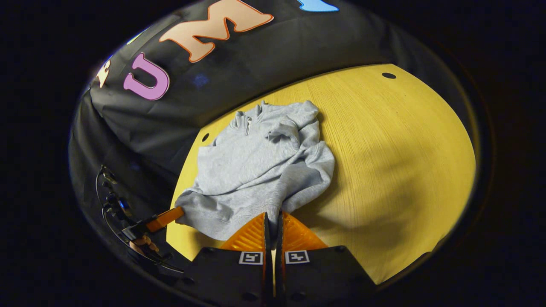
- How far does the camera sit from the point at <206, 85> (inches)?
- Its depth is about 17.7in.
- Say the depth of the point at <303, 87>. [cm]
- Around 45.3cm.
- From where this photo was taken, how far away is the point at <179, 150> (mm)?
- About 694mm from the camera.
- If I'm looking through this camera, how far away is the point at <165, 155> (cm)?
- 66.3cm or so.
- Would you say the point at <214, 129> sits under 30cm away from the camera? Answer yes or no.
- no
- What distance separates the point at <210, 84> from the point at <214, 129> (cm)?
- Just about 25.0cm.
